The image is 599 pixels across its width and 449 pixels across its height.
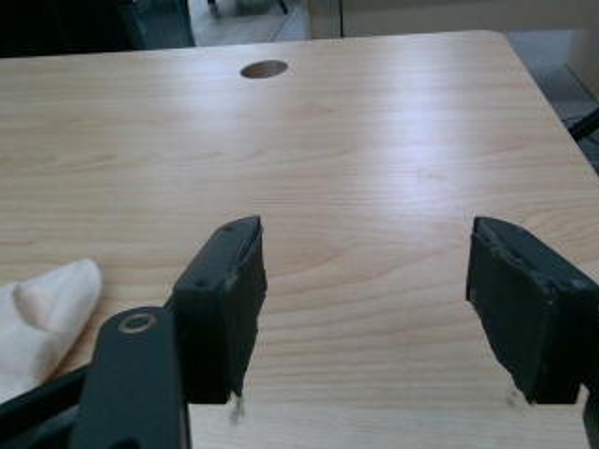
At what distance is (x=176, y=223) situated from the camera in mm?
248

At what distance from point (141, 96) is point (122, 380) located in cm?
40.3

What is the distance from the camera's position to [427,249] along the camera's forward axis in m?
0.203

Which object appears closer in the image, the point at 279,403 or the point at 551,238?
the point at 279,403

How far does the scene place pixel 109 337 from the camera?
6.6 cm

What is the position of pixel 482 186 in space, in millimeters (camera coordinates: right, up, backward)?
(109, 23, -235)

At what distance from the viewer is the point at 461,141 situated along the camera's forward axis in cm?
27.5

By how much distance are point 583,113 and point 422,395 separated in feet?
5.902

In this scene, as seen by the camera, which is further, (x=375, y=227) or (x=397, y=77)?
(x=397, y=77)

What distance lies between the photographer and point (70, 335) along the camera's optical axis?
195mm

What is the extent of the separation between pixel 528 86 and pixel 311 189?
21.8 cm

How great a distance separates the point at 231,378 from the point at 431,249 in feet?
0.500

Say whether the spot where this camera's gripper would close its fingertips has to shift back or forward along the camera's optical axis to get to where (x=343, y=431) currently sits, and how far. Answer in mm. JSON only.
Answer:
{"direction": "forward", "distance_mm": 32}

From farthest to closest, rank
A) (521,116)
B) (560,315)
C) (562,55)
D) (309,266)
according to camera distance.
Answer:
(562,55) → (521,116) → (309,266) → (560,315)

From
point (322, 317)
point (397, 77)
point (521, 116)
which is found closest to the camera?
point (322, 317)

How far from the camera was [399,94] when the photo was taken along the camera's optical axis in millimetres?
343

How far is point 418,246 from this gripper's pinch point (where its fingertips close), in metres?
0.104

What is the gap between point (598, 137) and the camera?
1.375 metres

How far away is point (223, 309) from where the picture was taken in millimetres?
70

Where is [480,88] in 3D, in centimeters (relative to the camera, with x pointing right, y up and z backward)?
(15.3, 11.5, -33.2)

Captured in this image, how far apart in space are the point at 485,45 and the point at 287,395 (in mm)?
403

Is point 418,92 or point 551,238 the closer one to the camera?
point 551,238

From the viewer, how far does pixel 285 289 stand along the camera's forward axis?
19.8 centimetres

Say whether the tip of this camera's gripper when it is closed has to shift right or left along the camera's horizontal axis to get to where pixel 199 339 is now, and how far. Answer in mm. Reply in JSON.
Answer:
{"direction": "left", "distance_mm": 36}

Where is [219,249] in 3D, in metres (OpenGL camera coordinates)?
(-0.016, -0.005, -0.084)

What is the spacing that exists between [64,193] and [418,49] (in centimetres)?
35.0

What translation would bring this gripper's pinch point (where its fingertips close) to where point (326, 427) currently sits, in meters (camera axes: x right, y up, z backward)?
(-0.009, -0.067, -0.035)
